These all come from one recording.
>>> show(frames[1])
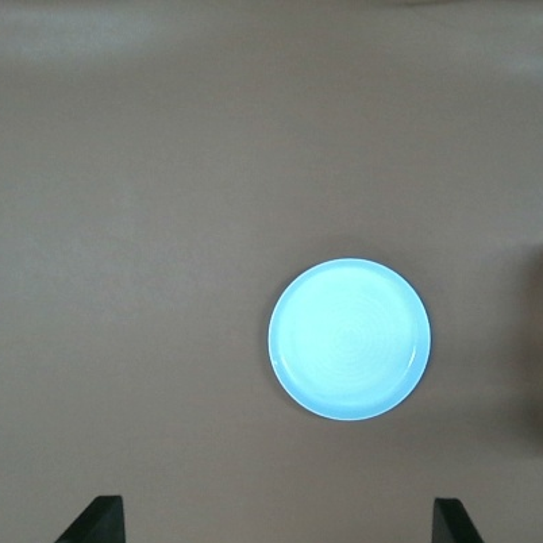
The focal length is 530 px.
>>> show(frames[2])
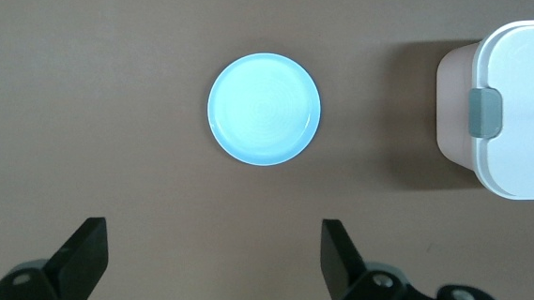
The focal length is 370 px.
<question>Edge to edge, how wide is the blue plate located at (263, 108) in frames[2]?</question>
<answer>Roughly 18.8 centimeters.</answer>
